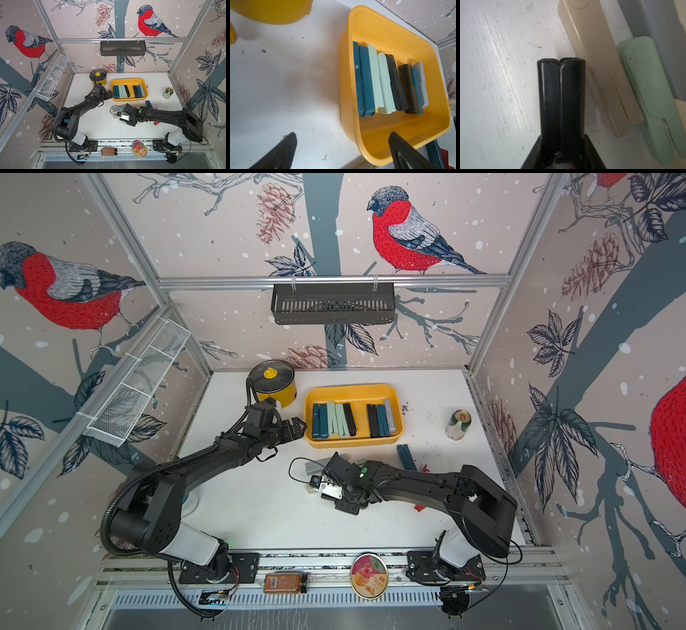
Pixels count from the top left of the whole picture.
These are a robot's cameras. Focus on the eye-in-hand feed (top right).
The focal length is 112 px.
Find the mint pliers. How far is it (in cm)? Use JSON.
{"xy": [646, 95], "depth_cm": 10.9}
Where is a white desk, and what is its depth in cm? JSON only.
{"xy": [473, 64], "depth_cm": 10.9}
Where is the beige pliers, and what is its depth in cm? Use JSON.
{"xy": [592, 61], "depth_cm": 9.7}
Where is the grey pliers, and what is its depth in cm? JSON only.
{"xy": [655, 29], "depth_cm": 10.1}
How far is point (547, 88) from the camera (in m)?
0.07
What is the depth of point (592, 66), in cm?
9.8
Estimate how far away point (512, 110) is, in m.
0.12
